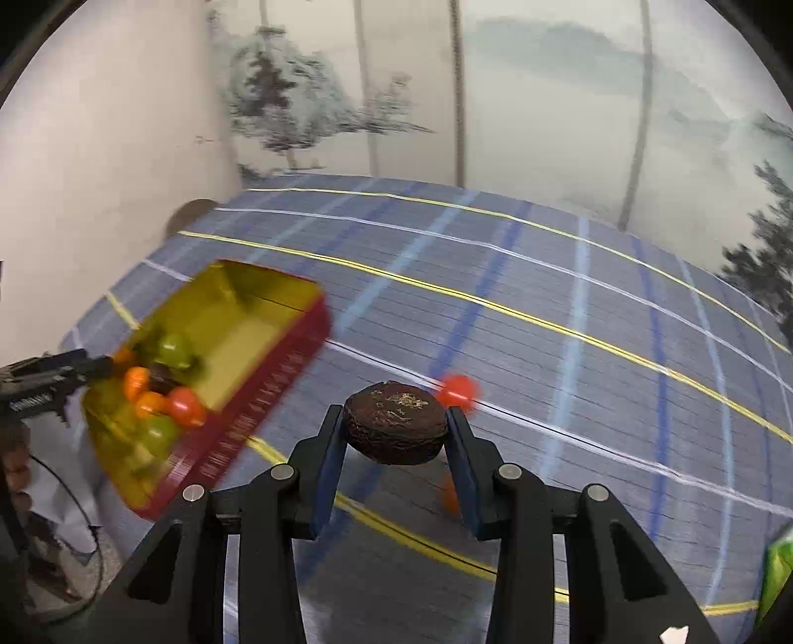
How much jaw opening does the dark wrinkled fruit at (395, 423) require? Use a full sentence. A gripper closing on the dark wrinkled fruit at (395, 423) needs an opening of about 37 millimetres.
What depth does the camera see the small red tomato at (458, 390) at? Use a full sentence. From where the picture was taken, the small red tomato at (458, 390) is about 196 millimetres away.
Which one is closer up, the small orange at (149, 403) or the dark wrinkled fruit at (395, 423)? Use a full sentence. Between the small orange at (149, 403) and the dark wrinkled fruit at (395, 423), the lens is nearest to the dark wrinkled fruit.
